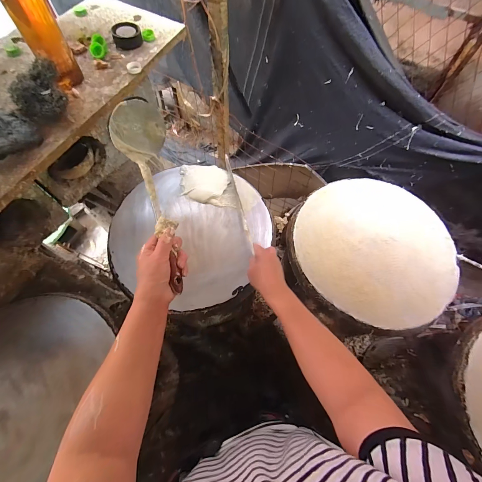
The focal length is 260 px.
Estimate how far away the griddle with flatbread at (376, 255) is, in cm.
60.9
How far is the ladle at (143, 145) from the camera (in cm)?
44.5
